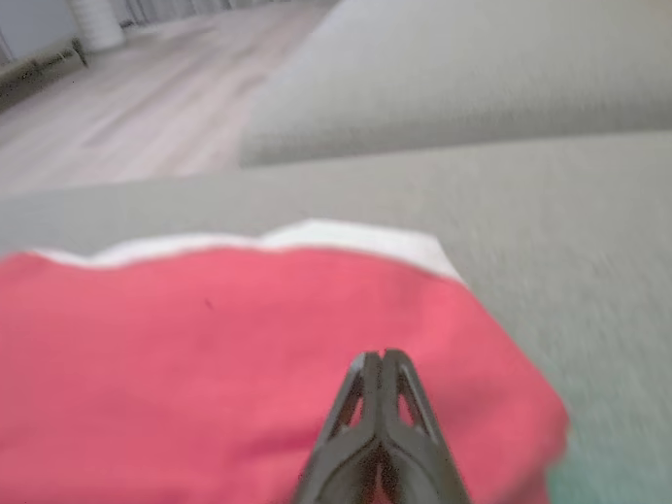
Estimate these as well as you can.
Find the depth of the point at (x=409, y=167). approx. 29.1 cm
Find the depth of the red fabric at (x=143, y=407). approx. 10.6 cm
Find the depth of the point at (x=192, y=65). approx. 237.4 cm
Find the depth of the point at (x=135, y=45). approx. 306.5 cm
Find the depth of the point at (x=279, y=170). approx. 32.5 cm
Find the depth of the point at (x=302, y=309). approx. 13.1 cm
